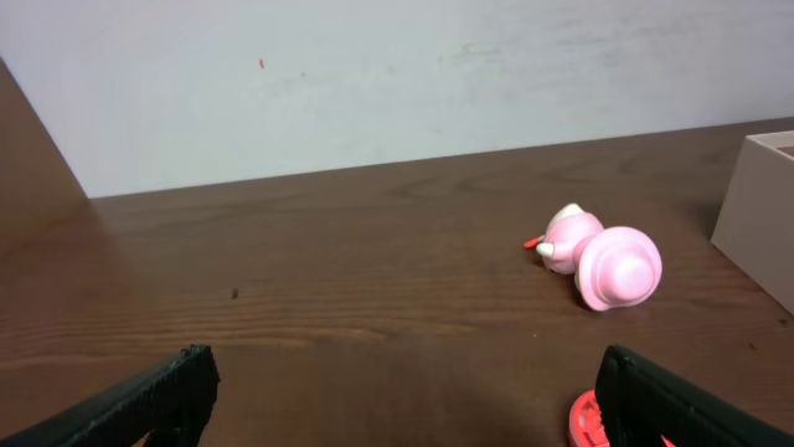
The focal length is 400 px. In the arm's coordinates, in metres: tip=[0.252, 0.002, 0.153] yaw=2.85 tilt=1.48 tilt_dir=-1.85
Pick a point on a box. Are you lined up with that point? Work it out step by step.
Box: pixel (753, 231)
Spot straight below the gripper: below the picture
Error right in the picture ≈ 0.275 m
Error up in the picture ≈ 0.214 m
Picture right, in the arm's axes = (cos(yaw), sin(yaw)) = (cos(2.85), sin(2.85)) = (-0.958, 0.287)
Picture up, in the arm's axes = (-sin(yaw), cos(yaw)) = (-0.287, -0.958)
Move = error right × picture right + error up × picture up = 0.275 × (-0.958, 0.287) + 0.214 × (-0.287, -0.958) = (-0.325, -0.126) m
Target = tip + move = (0.252, 0.002) + (-0.325, -0.126) = (-0.073, -0.124) m
Distance to move = √((-0.325)² + (-0.126)²) = 0.349 m
Lined up (within 0.02 m)? 0.349 ≥ 0.02, so no
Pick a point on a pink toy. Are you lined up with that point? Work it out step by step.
Pink toy: pixel (613, 260)
Spot straight below the gripper: below the picture
Error right in the picture ≈ 0.143 m
Error up in the picture ≈ 0.174 m
Picture right, in the arm's axes = (cos(yaw), sin(yaw)) = (cos(2.85), sin(2.85)) = (-0.958, 0.287)
Picture up, in the arm's axes = (-sin(yaw), cos(yaw)) = (-0.287, -0.958)
Move = error right × picture right + error up × picture up = 0.143 × (-0.958, 0.287) + 0.174 × (-0.287, -0.958) = (-0.187, -0.126) m
Target = tip + move = (0.252, 0.002) + (-0.187, -0.126) = (0.065, -0.124) m
Distance to move = √((-0.187)² + (-0.126)²) = 0.225 m
Lined up (within 0.02 m)? 0.225 ≥ 0.02, so no
